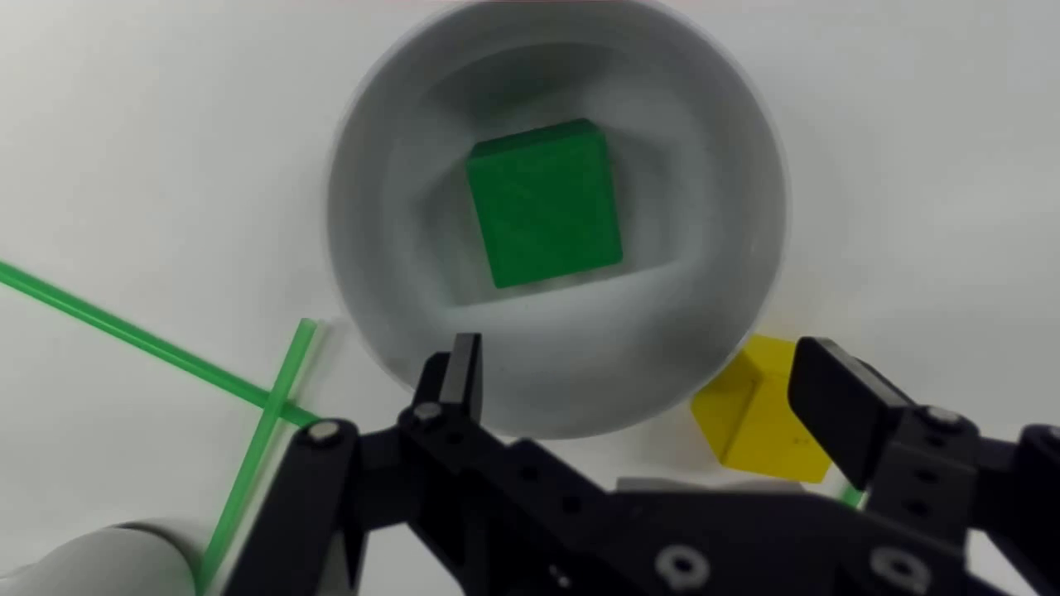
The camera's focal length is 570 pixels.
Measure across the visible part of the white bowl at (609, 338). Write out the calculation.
True size ≈ 15.8 cm
Opposite edges: (328, 219), (786, 219)
Apparent size = 786 - 328 = 458 px
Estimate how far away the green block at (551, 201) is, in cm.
20.8
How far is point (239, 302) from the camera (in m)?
0.28
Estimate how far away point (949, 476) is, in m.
0.09
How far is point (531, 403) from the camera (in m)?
0.24
